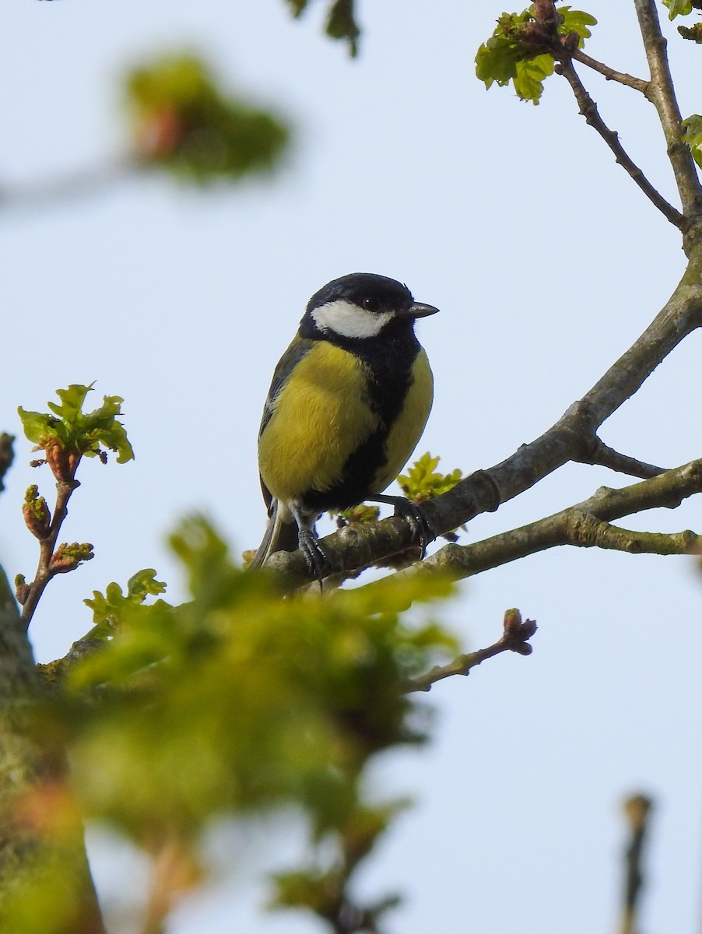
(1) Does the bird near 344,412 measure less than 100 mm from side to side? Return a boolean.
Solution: true
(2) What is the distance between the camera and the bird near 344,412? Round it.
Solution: 22 in
